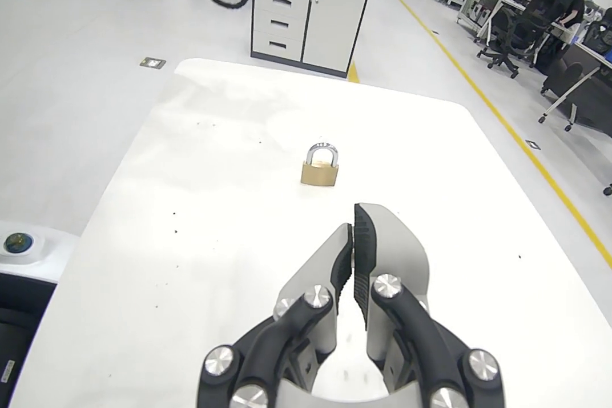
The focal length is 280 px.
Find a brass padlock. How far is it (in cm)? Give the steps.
Pixel: (317, 172)
Edges: (304, 162), (338, 166)
Size in the image = sqrt((338 - 304)^2 + (166 - 162)^2) = 34 px
Physical size: about 4.1 cm
Depth = focal length * physical size / size in the image = 280 * 4.1 / 34 = 33.8 cm
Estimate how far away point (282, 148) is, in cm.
37.2
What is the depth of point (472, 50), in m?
3.904
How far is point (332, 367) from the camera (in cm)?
21.3
